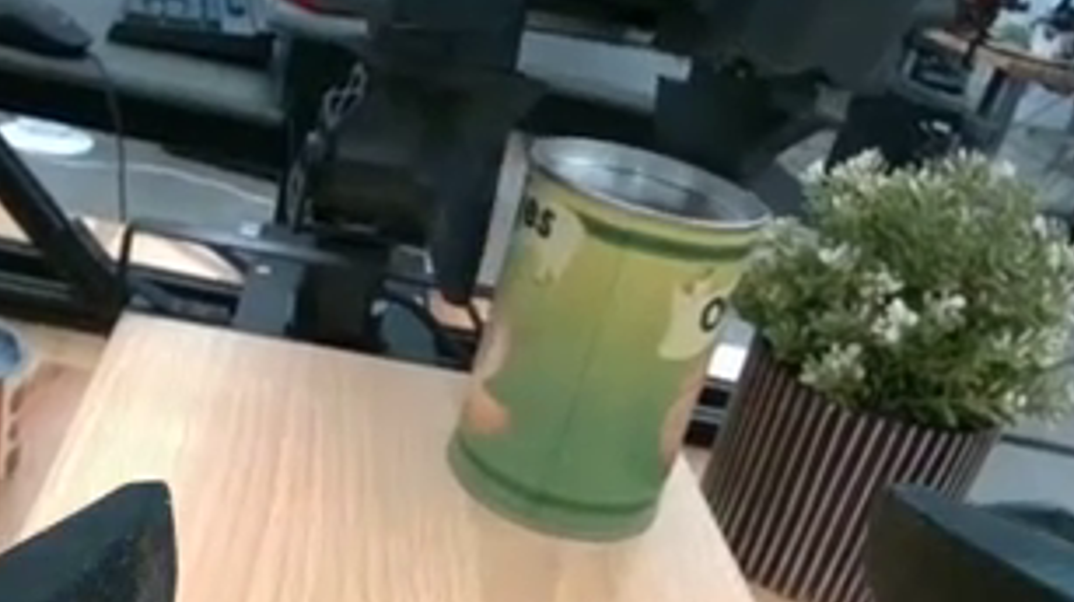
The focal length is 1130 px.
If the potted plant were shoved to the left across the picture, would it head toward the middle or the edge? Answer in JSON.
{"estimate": "the middle"}
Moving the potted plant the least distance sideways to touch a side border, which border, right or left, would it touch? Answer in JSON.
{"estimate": "right"}
